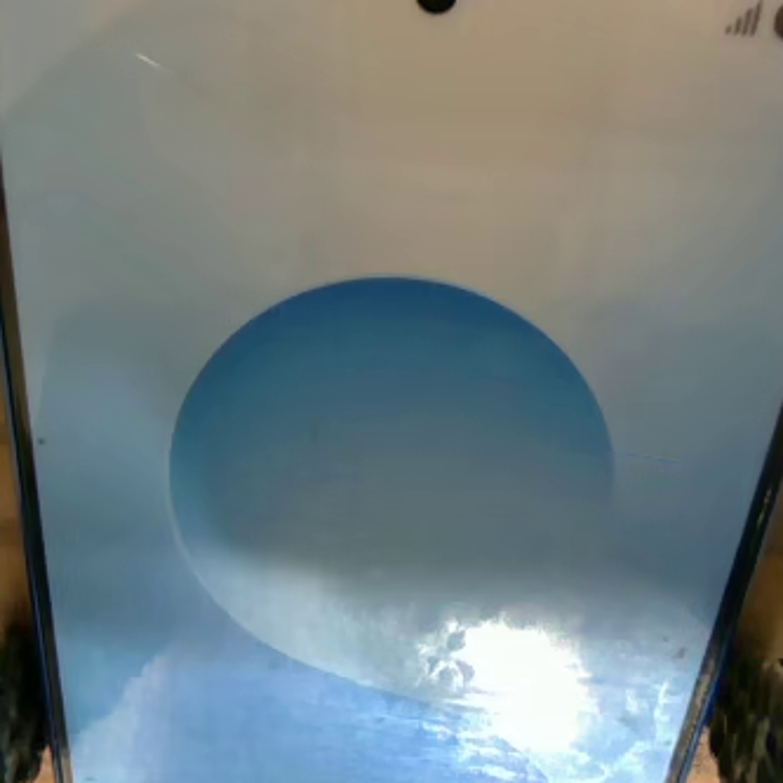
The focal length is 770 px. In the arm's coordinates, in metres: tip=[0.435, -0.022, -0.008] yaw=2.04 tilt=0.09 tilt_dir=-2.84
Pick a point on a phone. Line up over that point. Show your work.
Phone: pixel (424, 243)
Going straight down, the gripper lands at: (379, 694)
Offset right in the picture ~ 0.004 m
Offset up in the picture ~ 0.056 m
Picture right, in the arm's axes = (cos(yaw), sin(yaw)) = (cos(2.04), sin(2.04)) = (-0.452, 0.892)
Picture up, in the arm's axes = (-sin(yaw), cos(yaw)) = (-0.892, -0.452)
Move = offset right * picture right + offset up * picture up = 0.004 * (-0.452, 0.892) + 0.056 * (-0.892, -0.452) = (-0.052, -0.022) m
Target = tip + move = (0.435, -0.022) + (-0.052, -0.022) = (0.383, -0.044) m
Length of the move = sqrt((-0.052)**2 + (-0.022)**2) = 0.056 m
Lined up to begin with (within 0.02 m)? 0.056 >= 0.02, so no
